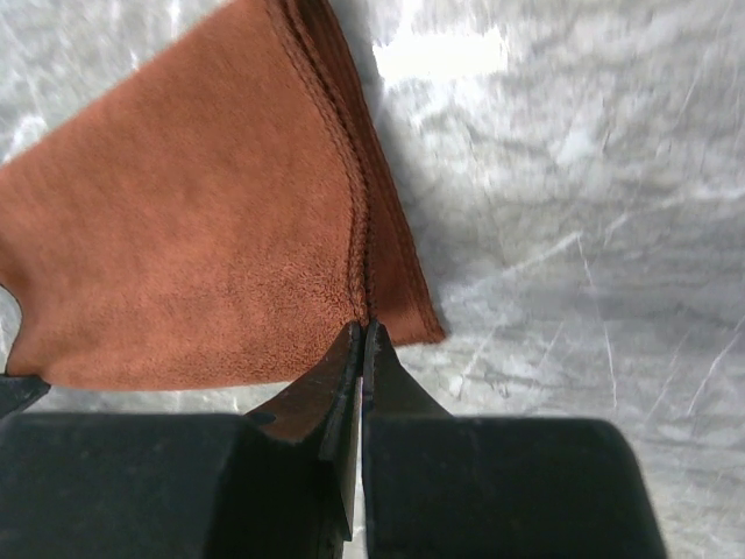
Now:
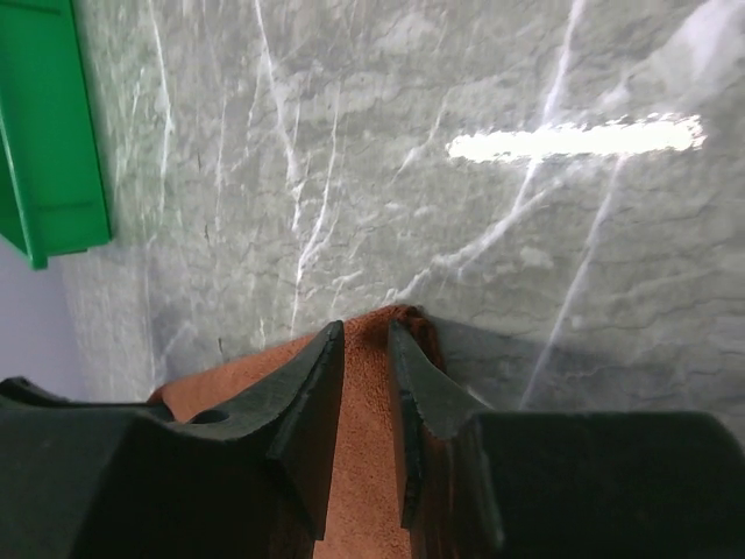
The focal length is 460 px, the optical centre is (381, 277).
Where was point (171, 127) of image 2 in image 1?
out of view
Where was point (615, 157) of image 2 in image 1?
out of view
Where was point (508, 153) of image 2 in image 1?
out of view
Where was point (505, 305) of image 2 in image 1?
out of view
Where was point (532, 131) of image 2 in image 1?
out of view
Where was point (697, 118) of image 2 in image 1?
out of view
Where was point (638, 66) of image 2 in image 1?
out of view
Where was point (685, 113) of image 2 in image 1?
out of view
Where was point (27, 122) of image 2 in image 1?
out of view
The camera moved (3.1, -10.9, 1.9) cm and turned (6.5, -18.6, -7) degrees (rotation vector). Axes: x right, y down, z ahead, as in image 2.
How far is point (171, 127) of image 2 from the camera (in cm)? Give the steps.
In image 1: out of view, so can't triangulate
Depth ≈ 26.6 cm
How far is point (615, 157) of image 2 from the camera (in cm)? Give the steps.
In image 1: out of view, so can't triangulate
Depth ≈ 9.9 cm
